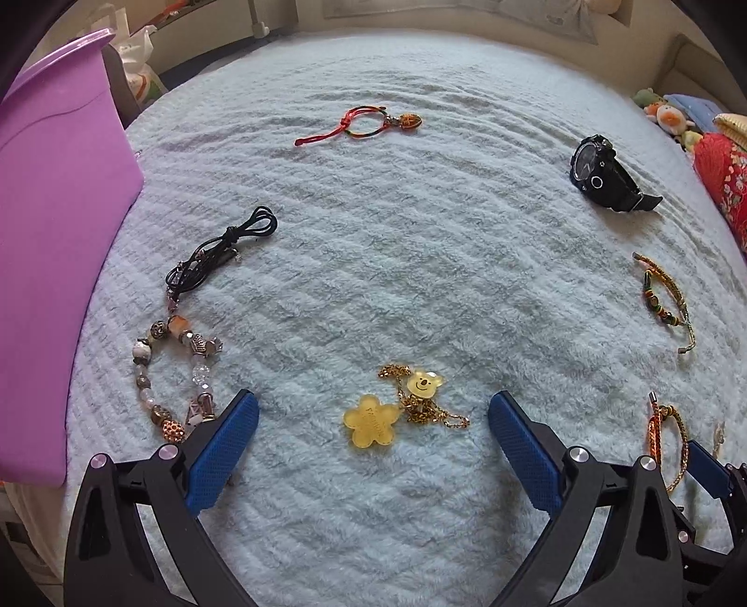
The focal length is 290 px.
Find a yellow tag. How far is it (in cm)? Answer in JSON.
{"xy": [372, 420], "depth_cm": 10.3}
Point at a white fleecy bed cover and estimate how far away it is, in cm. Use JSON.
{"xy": [449, 249], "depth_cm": 14.0}
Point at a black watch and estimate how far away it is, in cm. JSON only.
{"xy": [597, 173], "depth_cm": 15.0}
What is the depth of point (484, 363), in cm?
11.3
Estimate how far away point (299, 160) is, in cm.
18.5
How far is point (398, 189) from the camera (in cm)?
16.4
